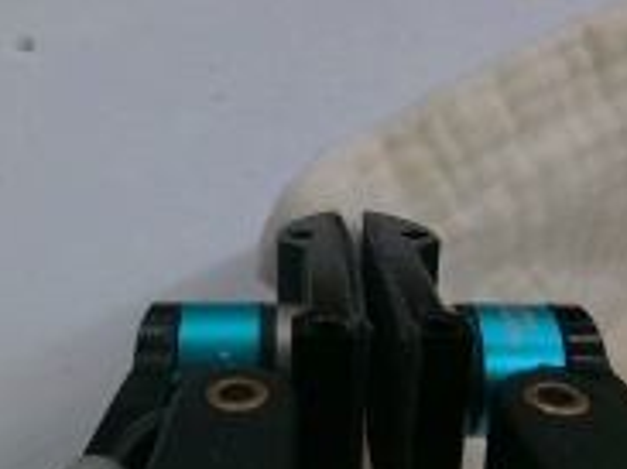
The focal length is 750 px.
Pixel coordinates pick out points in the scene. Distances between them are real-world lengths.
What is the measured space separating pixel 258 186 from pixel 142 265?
0.04 m

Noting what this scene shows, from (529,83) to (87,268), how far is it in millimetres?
107

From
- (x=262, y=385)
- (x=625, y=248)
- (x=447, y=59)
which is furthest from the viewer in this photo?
(x=447, y=59)

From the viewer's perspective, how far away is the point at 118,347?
16.4cm

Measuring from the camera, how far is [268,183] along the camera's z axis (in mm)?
202

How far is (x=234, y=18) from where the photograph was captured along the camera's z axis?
0.788ft

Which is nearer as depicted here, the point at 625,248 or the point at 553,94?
the point at 553,94

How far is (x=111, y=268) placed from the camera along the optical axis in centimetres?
17.6

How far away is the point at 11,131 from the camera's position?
19.4 cm

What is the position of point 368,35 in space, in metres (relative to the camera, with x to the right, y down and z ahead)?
(0.018, -0.066, 0.249)

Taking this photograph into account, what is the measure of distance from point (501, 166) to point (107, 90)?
117mm

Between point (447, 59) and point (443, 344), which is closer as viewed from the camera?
point (443, 344)

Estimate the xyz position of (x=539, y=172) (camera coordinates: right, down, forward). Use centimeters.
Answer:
(4.6, -1.3, 15.5)

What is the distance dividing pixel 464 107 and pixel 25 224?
10.7 cm

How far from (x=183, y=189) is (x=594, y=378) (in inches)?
5.28

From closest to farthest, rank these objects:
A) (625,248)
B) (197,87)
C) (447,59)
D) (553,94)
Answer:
(553,94)
(625,248)
(197,87)
(447,59)

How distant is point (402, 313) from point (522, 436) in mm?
19

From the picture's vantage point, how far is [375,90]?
23.3cm

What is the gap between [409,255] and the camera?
9.2 cm

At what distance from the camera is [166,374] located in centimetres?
8.0

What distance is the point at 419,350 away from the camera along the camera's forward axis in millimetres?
78

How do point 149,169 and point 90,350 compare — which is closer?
point 90,350

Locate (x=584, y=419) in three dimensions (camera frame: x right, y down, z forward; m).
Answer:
(0.025, 0.017, 0.069)
